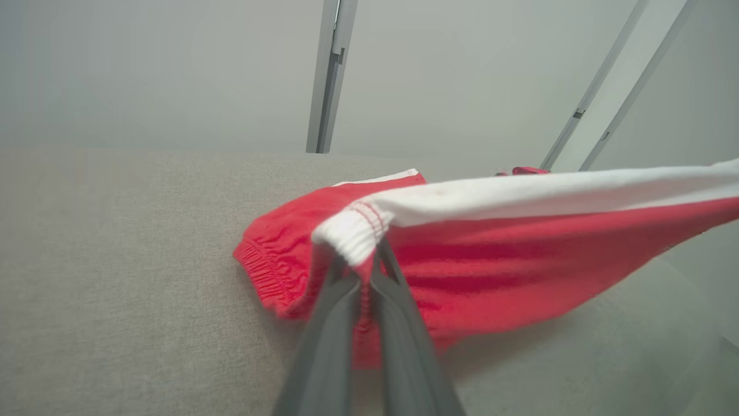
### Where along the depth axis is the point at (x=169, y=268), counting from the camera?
Roughly 207 millimeters

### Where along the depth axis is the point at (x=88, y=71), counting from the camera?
Roughly 471 millimeters

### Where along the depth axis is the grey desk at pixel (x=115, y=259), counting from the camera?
Roughly 204 millimeters

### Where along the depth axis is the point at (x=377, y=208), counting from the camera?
Roughly 91 millimeters

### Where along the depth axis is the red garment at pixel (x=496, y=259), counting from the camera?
Roughly 137 millimeters

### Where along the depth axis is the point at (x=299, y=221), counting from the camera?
Roughly 248 millimeters

